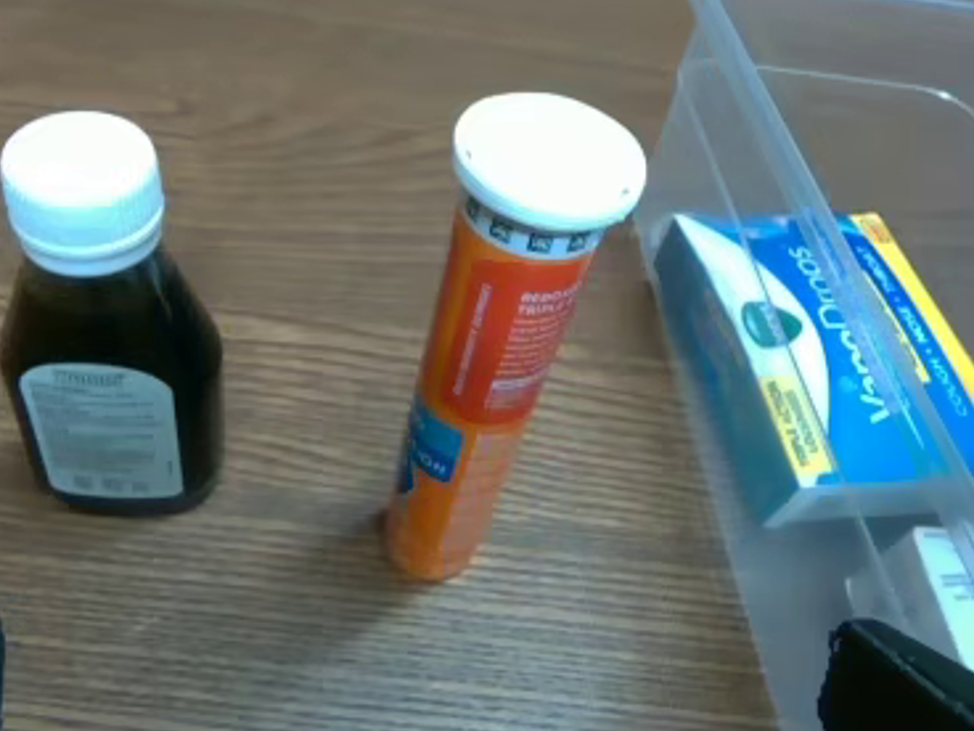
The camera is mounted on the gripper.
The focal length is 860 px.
- Aligning with the white cap at (x=80, y=170). Lateral correction? Vertical correction?
[a] 2.5 inches right, 1.2 inches up [b] 2.5 inches right, 1.2 inches down [c] 2.5 inches left, 1.2 inches down [d] 2.5 inches left, 1.2 inches up
- [d] 2.5 inches left, 1.2 inches up
- What's the straight-line gap from fingertip to the brown bottle?
[a] 2.3 inches [b] 1.1 inches [c] 9.3 inches [d] 4.6 inches
- [d] 4.6 inches
- Approach-axis distance from fingertips to the white cap at (x=80, y=170), please.
[a] 3.6 inches [b] 5.2 inches
- [a] 3.6 inches
- What's the lateral misalignment of the container at (x=880, y=101) relative to the jaws?
[a] 7.4 inches right [b] 7.4 inches left
- [a] 7.4 inches right
- Does the TCP fall short of the container at (x=880, y=101) after 4 inches along its heading?
[a] Yes [b] No
- [a] Yes
